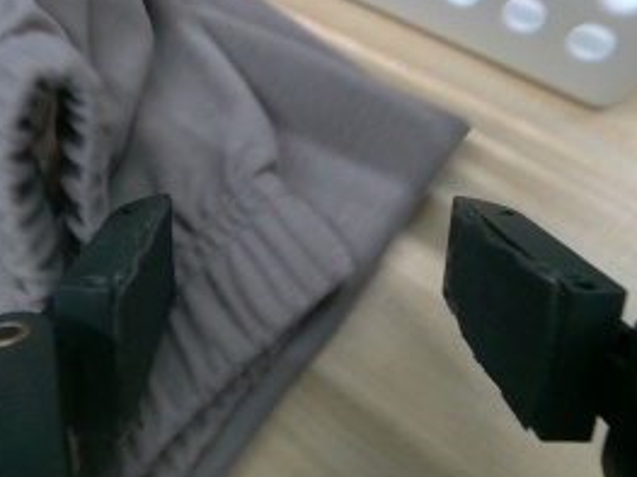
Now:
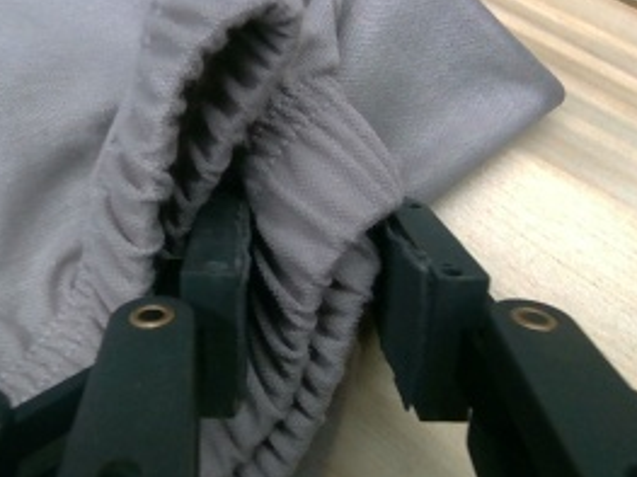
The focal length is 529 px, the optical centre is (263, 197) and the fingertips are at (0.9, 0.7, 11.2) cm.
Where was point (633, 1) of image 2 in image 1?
[504, 68]
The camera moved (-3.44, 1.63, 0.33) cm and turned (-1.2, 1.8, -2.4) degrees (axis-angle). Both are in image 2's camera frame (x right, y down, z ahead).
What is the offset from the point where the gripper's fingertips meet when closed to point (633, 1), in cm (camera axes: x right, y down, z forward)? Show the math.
Match in image 1: (504, 68)
Lens distortion: small
Without the rotation = (504, 68) rotated by (1.2, -1.8, 2.4) degrees = (491, 68)
Parallax in x = 491 − 633 = -142 px
Pixels from centre = 491 − 263 = 228 px
Depth = (focal length × move right − pixels from centre × move ahead) / parallax = (529 × (-3.44) − 228 × 0.33) / (-142) = (-1819.76 − 75.24) / (-142) = -1895 / (-142) = 13.3 cm
Right of the camera ≈ 9.4 cm
Down from the camera ≈ -5.1 cm
From the fingertips = (right, down, depth) − fingertips = (9.4, -5.1, 13.3) − (0.9, 0.7, 11.2) = (8.5, -5.8, 2.1) cm
Between the fingers? no
